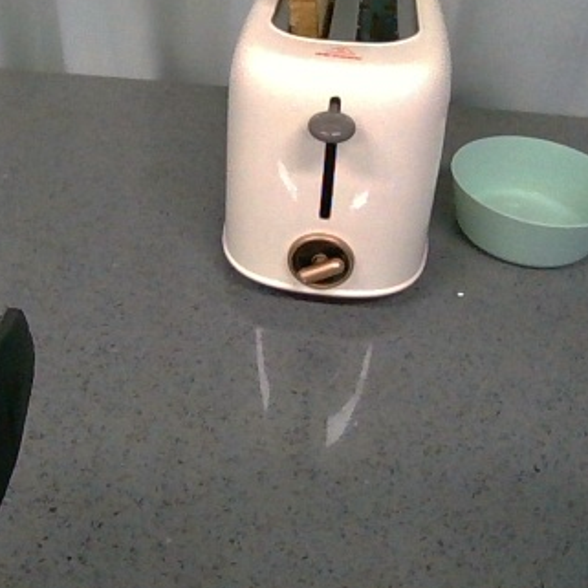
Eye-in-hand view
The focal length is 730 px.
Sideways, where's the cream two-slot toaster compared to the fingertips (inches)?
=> 1.3 to the right
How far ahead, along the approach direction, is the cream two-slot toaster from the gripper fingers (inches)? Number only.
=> 10.2
